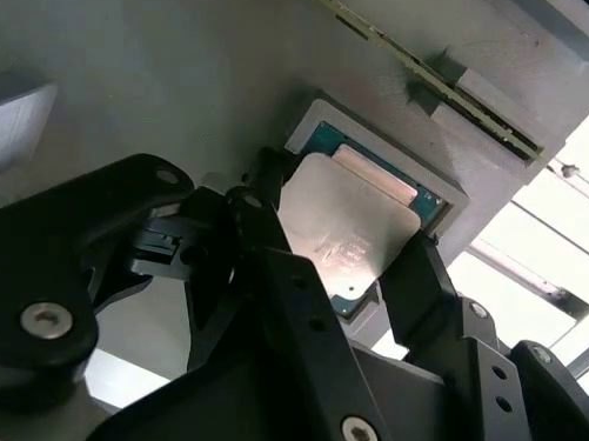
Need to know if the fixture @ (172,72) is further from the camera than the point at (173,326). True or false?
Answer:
False.
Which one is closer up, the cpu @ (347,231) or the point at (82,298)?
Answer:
The point at (82,298).
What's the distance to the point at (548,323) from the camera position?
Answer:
18.4 cm.
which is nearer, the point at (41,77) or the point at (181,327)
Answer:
The point at (41,77).
